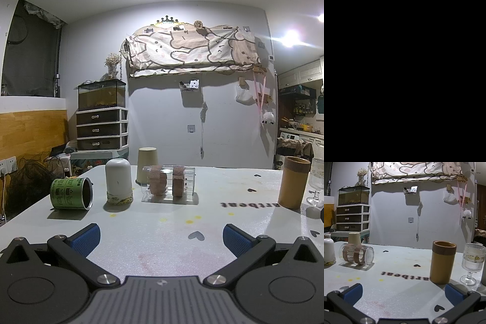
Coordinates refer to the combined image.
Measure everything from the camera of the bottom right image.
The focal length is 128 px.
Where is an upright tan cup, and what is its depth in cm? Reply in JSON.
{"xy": [443, 262], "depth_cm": 34.7}
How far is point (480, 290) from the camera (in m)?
0.329
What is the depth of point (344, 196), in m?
1.177
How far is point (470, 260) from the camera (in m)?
0.336
